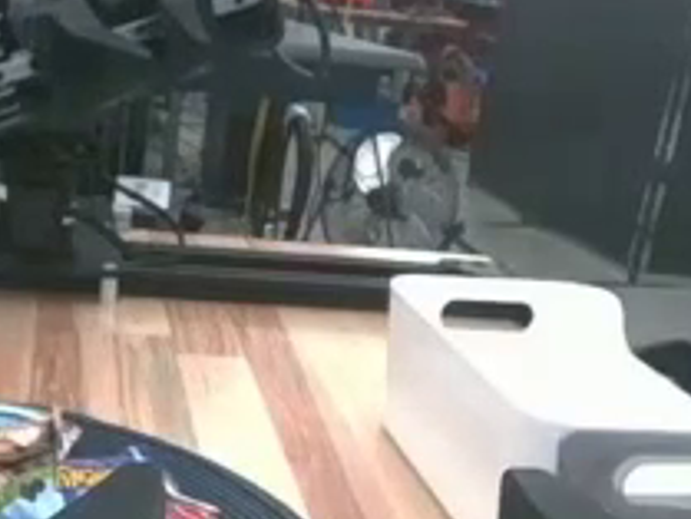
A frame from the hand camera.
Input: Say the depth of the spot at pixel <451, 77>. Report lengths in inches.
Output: Approximately 189.6 inches.
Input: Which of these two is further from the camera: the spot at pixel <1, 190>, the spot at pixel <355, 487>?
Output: The spot at pixel <1, 190>.
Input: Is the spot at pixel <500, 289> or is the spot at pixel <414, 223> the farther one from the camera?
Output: The spot at pixel <414, 223>.
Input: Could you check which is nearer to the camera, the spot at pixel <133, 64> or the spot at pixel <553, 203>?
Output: The spot at pixel <133, 64>.
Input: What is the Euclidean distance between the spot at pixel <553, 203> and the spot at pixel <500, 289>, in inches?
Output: Approximately 161.0 inches.
